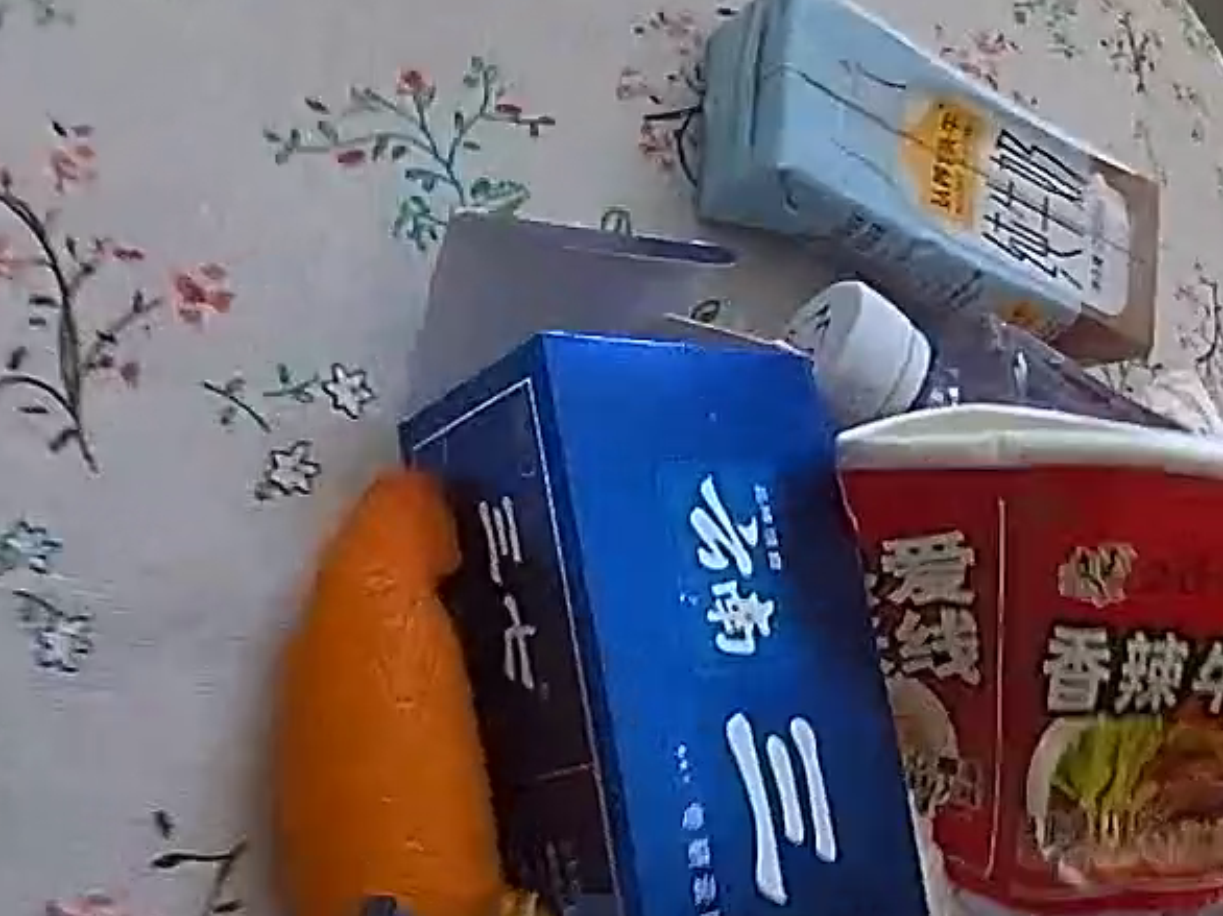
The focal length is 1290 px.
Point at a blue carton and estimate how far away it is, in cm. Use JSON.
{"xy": [654, 593], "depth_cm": 18.6}
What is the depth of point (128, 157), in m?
0.20
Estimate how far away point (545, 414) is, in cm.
18.6
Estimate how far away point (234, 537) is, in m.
0.20
